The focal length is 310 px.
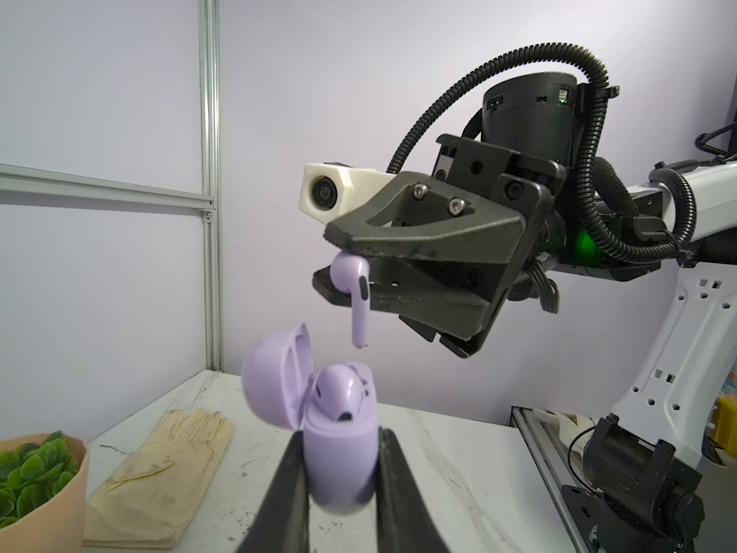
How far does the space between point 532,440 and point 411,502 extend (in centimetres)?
64.3

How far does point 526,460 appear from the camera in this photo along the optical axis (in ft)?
1.783

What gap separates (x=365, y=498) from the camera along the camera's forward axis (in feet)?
0.268

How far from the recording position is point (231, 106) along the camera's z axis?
706 millimetres

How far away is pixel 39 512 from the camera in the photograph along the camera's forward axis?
9.16 inches

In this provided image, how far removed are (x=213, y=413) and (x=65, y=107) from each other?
1.682 ft

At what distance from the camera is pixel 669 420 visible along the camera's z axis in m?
0.340

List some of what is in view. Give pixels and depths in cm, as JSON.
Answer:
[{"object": "open lilac charging case", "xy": [336, 478], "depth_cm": 7.7}, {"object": "lilac earbud", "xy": [353, 287], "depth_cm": 10.7}]

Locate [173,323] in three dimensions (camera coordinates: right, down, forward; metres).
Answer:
(-0.437, 0.098, 0.664)

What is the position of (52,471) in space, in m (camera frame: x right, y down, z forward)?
(-0.294, 0.169, 0.268)

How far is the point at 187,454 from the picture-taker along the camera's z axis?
463 mm

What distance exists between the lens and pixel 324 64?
0.658 metres

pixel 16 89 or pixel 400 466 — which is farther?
pixel 16 89

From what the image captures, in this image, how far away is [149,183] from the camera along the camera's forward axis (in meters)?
0.572

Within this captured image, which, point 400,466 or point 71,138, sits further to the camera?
point 71,138

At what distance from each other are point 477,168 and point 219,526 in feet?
1.515

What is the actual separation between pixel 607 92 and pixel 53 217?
0.639 meters

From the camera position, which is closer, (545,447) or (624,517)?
(624,517)
